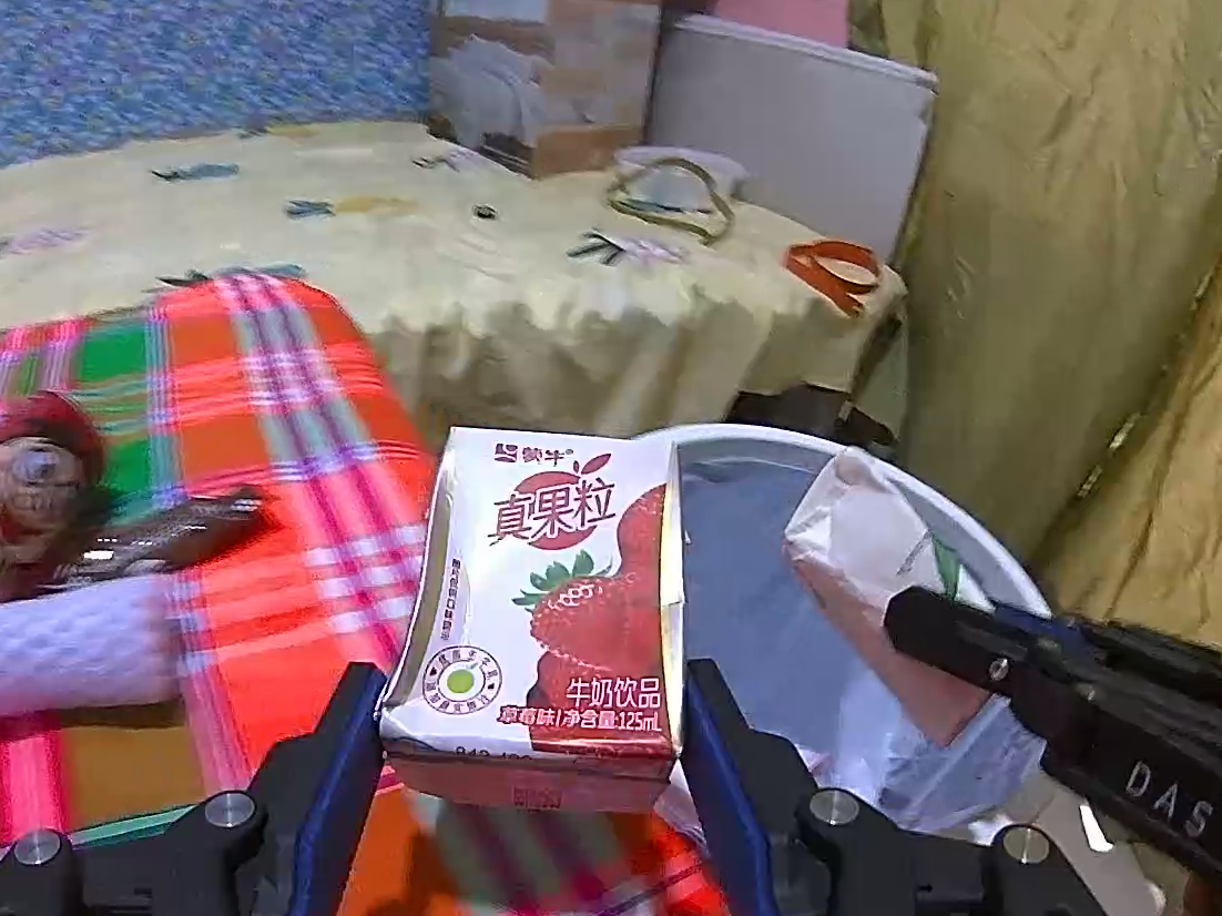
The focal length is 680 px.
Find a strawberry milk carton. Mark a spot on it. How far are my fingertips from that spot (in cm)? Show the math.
Where the fingertips would meet: at (534, 676), depth ≈ 13.1 cm
Strawberry milk carton: at (539, 680), depth ≈ 11.3 cm
Ahead = object depth − fingertip depth = 11.3 − 13.1 = -1.8 cm
Right of the fingertips ≈ 0.1 cm
Down from the fingertips ≈ -0.4 cm
Straight-line distance = √(ahead² + right² + down²) = √((-1.8)² + 0.1² + (-0.4)²) = 1.8 cm
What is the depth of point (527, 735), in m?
0.106
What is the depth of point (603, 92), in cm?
115.5
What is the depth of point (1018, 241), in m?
0.732
